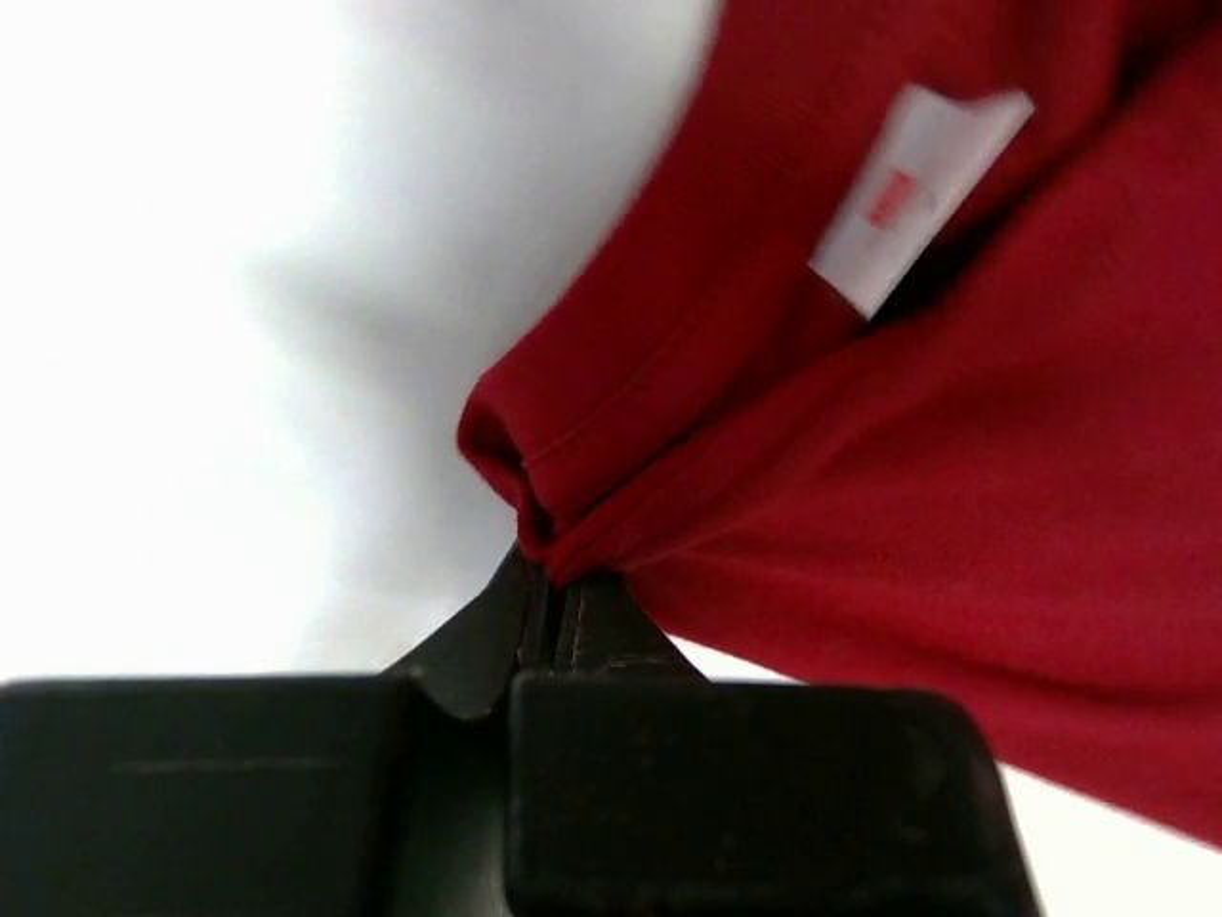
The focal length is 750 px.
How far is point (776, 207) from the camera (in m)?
0.102
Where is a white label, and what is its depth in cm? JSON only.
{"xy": [917, 191], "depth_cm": 9.6}
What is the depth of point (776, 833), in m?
0.030
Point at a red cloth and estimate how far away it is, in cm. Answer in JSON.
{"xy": [879, 478], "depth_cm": 12.1}
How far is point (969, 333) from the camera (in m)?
0.107
